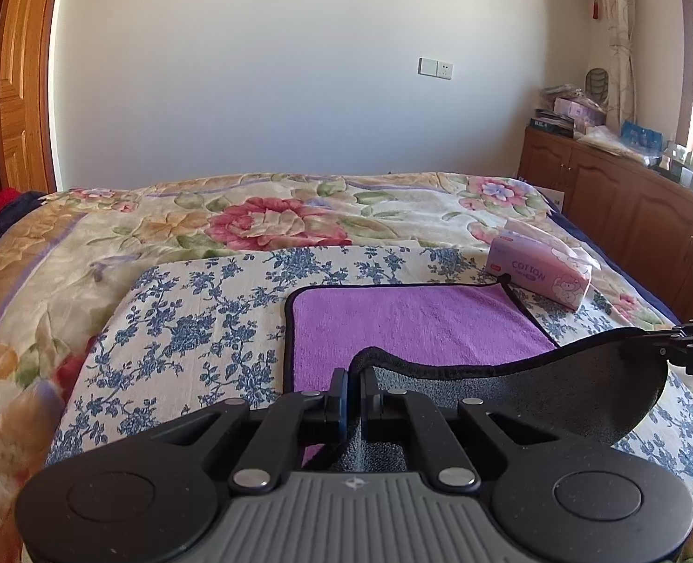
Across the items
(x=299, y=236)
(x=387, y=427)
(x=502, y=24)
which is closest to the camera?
(x=387, y=427)

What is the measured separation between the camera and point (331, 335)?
0.330 metres

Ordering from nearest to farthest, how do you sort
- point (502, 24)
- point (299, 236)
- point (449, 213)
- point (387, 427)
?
point (387, 427)
point (299, 236)
point (449, 213)
point (502, 24)

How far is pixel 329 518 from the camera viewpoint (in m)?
0.048

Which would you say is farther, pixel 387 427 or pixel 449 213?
pixel 449 213

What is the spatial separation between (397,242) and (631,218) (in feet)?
3.679

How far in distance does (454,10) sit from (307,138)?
992 millimetres

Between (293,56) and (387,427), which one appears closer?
(387,427)

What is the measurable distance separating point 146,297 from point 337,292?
0.767ft

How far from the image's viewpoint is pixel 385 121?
1.506 m

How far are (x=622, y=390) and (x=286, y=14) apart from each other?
1664mm

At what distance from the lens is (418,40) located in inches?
51.54

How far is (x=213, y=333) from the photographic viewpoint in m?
0.326

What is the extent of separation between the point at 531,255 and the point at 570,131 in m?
1.390

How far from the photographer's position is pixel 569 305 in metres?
0.406

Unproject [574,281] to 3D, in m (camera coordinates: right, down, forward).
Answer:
(0.303, -0.002, 0.389)

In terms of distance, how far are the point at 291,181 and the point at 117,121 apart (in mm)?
1172

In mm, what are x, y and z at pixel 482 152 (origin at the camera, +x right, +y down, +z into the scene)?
(708, -688, 1638)

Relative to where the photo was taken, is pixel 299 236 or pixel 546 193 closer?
pixel 299 236

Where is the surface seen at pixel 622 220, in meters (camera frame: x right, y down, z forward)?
(1.090, -0.255, 1.035)

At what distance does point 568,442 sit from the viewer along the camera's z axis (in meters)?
0.062

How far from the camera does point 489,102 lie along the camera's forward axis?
1.501 metres

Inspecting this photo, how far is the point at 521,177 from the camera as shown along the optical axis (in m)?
1.678
